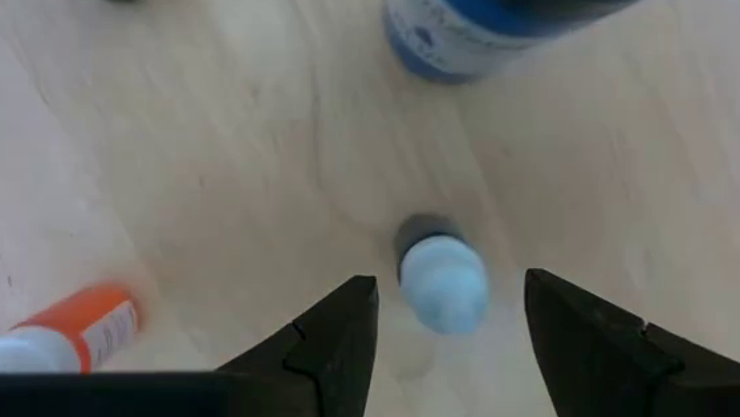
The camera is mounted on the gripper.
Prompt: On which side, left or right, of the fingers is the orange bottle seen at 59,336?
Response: left

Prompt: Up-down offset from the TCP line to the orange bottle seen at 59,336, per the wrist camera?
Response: down 0.5 cm

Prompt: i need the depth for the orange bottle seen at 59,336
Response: 9.7 cm

